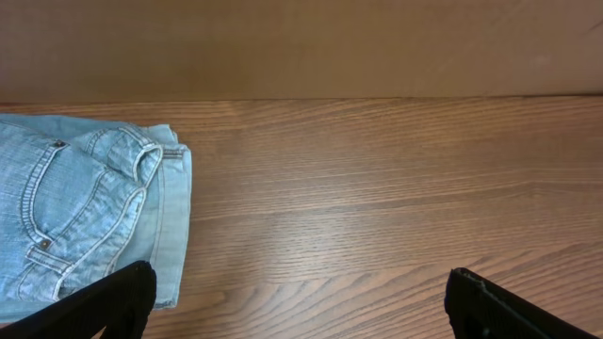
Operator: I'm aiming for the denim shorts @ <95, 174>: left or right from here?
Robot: left
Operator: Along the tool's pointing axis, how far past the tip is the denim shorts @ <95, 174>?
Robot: approx. 21.7 centimetres
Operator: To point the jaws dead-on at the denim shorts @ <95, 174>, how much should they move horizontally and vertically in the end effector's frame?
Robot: left: 22.0 centimetres / down: 7.4 centimetres
